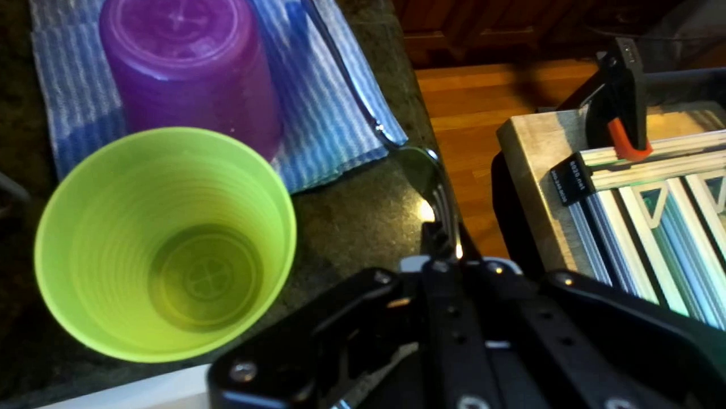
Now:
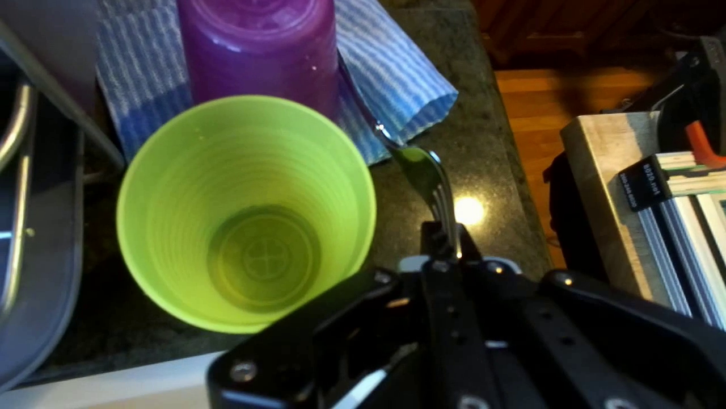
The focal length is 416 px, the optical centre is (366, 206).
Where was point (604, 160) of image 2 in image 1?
[536, 158]
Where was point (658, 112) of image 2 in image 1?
[585, 110]
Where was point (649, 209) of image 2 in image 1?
[577, 203]
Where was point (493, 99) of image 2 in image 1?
[416, 109]
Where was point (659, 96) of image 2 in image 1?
[585, 95]
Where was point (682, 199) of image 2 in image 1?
[605, 192]
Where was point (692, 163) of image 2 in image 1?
[614, 158]
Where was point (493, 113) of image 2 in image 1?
[416, 123]
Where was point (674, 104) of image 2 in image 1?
[598, 102]
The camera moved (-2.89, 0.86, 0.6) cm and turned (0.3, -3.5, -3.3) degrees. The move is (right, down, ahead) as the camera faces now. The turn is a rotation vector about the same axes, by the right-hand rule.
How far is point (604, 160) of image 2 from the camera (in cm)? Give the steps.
Same point in image 1: (536, 158)
Lens distortion: small
With the camera's turn undone = (536, 158) rotated by (-0.3, 3.5, 3.3) degrees = (569, 170)
Disparity in x = 569 - 604 = -35 px
Pixels from centre = 569 - 366 = 203 px
Depth = (focal length * move right - pixels from centre * move ahead) / disparity = (416 * (-2.89) - 203 * 0.6) / (-35) = (-1202.24 - 121.8) / (-35) = -1324.04 / (-35) = 37.8 cm
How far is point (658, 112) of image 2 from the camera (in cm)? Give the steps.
Same point in image 1: (585, 110)
Lens distortion: small
With the camera's turn undone = (585, 110) rotated by (-0.3, 3.5, 3.3) degrees = (624, 123)
Disparity in x = 624 - 658 = -34 px
Pixels from centre = 624 - 366 = 258 px
Depth = (focal length * move right - pixels from centre * move ahead) / disparity = (416 * (-2.89) - 258 * 0.6) / (-34) = (-1202.24 - 154.8) / (-34) = -1357.04 / (-34) = 39.9 cm
